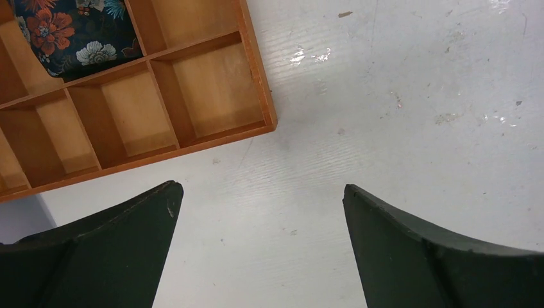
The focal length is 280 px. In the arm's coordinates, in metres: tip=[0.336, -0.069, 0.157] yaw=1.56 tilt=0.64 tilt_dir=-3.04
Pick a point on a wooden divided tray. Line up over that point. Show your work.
Wooden divided tray: at (178, 102)
Where the gripper would land: (278, 138)
Gap right in the image ≈ -0.096 m
Gap up in the image ≈ 0.037 m
Image right, in the arm's axes = (cos(yaw), sin(yaw)) = (cos(1.56), sin(1.56)) = (0.011, 1.000)
Image up, in the arm's axes = (-sin(yaw), cos(yaw)) = (-1.000, 0.011)
Move = gap right × image right + gap up × image up = -0.096 × (0.011, 1.000) + 0.037 × (-1.000, 0.011) = (-0.038, -0.096) m
New position = tip + move = (0.336, -0.069) + (-0.038, -0.096) = (0.298, -0.165) m
Length of the move = √((-0.038)² + (-0.096)²) = 0.103 m
Lined up to begin with (within 0.02 m)? 0.103 ≥ 0.02, so no
